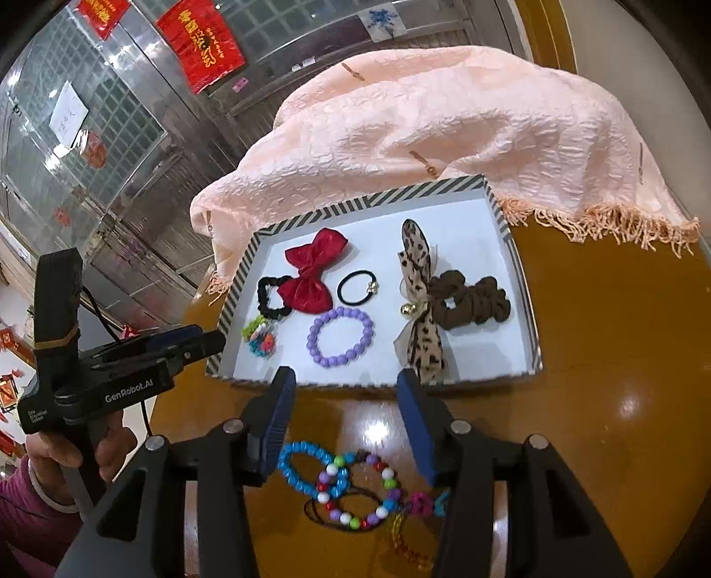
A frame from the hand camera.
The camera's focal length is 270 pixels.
Report the depth value at the spot at pixel column 340, row 134. Answer in a sentence.
Answer:
The camera's distance to the spot at pixel column 340, row 134 comes out to 31.3 cm.
Estimate the distance between the camera and the spot at pixel column 141, row 278. Answer in a sentence.
Answer:
By my estimate, the spot at pixel column 141, row 278 is 130.4 cm from the camera.
does the spot at pixel column 280, row 403 sit closer to the lens than the spot at pixel column 454, row 340 does
Yes or no?
Answer:
Yes.
